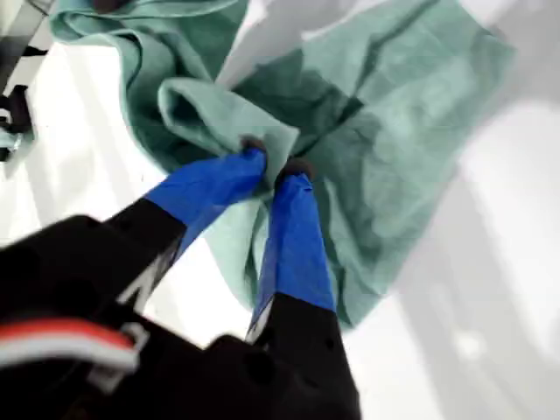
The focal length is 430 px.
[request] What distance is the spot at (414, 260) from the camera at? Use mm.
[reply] Depth: 254mm.
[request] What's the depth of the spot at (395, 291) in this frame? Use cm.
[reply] Somewhere near 26.2cm.
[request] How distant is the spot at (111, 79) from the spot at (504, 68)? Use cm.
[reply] Roughly 39.4cm in a straight line.
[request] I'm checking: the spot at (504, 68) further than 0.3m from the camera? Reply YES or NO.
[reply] NO.
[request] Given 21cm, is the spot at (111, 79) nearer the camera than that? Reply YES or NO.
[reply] NO.
